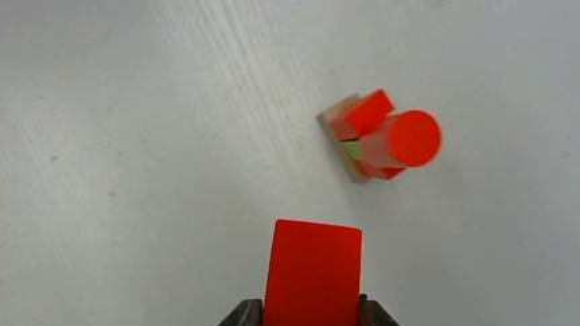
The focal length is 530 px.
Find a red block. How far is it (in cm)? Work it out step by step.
Location: (314, 275)
Endpoints: (266, 294), (358, 302)
Apparent span = √((358 - 266)² + (302 - 294)²) = 92 px
Physical span ≈ 2.5 cm
Depth = focal length × physical span / apparent span = 530 × 2.5 / 92 = 14.4 cm
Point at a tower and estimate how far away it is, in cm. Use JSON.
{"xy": [377, 143], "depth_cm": 24.2}
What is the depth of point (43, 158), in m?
0.320
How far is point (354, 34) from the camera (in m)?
0.333
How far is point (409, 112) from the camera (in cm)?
22.4
